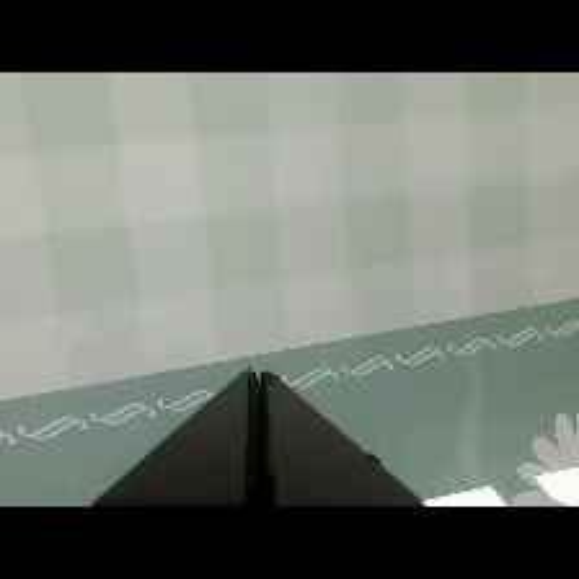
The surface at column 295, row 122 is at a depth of 13.2 in.
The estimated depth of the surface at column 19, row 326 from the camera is 12.2 in.
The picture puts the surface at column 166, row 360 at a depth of 13.1 in.
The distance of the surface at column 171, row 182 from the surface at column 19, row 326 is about 4.2 in.
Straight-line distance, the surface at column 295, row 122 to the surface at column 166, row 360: 5.7 in.
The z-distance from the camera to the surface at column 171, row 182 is 12.6 in.
